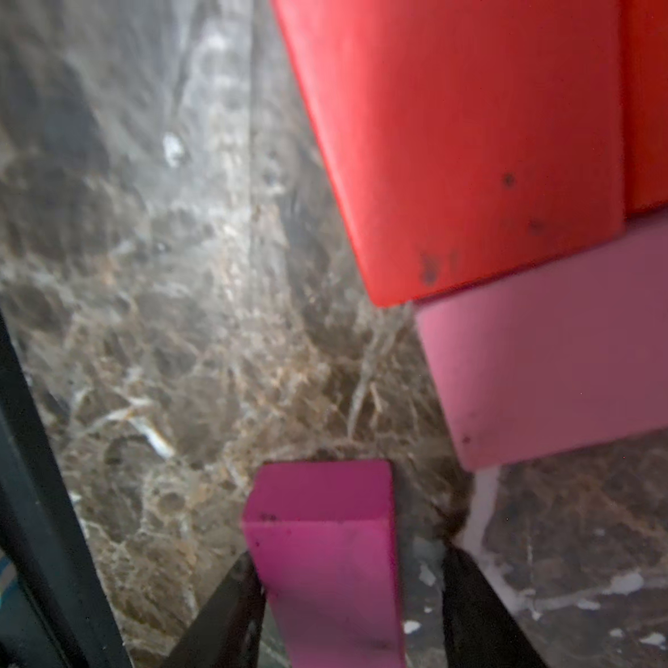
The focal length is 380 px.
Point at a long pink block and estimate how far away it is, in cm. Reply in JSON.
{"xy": [318, 520], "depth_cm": 7.0}
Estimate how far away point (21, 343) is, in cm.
7.5
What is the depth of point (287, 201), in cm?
5.8
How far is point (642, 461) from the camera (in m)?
0.076
